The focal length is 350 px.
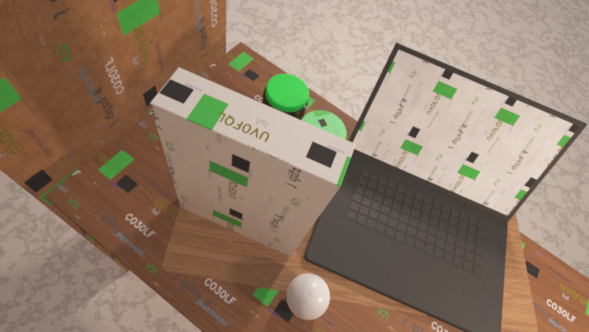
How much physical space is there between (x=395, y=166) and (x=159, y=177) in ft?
1.467

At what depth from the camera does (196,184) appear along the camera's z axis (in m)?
0.475

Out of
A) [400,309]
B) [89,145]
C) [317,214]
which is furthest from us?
[89,145]

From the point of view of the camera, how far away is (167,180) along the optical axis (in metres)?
0.614

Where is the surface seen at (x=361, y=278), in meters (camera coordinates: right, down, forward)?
(0.112, 0.190, 0.582)

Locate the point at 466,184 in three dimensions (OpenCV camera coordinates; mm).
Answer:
(336, 37, 677)

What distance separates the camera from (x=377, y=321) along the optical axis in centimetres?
56.8

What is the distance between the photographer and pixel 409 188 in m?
0.683

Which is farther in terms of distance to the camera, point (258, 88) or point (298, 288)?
point (258, 88)

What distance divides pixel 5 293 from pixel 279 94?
1.207 metres

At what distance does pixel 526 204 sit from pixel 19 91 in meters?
1.960

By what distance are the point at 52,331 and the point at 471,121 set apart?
1.349 metres

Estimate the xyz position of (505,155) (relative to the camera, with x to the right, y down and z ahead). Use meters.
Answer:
(0.389, -0.020, 0.640)

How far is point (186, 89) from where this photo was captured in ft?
1.173

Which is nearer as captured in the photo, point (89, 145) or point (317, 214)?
point (317, 214)

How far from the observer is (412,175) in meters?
0.691

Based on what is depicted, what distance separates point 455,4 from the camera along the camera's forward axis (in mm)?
2361

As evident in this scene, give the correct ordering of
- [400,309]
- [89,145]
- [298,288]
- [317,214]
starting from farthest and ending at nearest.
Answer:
[89,145] → [400,309] → [298,288] → [317,214]

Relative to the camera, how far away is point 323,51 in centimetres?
192.2

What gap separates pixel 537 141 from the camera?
0.621 meters

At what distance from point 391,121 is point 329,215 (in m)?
0.213

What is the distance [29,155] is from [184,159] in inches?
12.73
